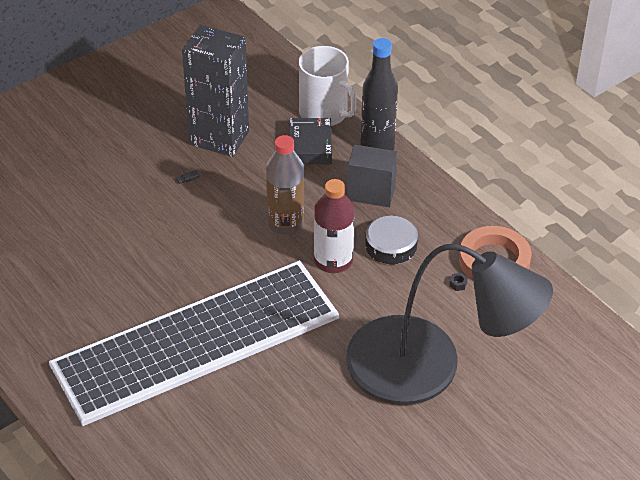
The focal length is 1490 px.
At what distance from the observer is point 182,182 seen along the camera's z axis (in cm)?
254.0

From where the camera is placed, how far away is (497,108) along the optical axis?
4.032m

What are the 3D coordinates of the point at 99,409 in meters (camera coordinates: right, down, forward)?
(-0.326, 0.251, 2.195)

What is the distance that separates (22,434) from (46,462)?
0.097m

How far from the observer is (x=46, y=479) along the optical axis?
10.501ft

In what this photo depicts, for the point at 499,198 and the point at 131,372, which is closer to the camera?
the point at 131,372

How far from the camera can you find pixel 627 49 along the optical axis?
4019 millimetres

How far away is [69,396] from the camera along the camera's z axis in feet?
7.257

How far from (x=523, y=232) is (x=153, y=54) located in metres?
1.288

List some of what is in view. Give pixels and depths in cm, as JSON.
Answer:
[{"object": "box", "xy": [216, 90], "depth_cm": 248.7}, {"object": "mug", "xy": [325, 85], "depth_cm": 257.2}]

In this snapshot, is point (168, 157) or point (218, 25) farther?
point (218, 25)

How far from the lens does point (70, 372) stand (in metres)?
2.239

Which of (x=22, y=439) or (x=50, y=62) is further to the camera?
(x=22, y=439)

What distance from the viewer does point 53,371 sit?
2.254 m

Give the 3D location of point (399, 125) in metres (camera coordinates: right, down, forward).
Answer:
(0.213, -0.307, 3.983)

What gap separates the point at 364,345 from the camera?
2277mm

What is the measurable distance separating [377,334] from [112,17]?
87.2 centimetres

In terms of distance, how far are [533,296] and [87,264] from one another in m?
0.764
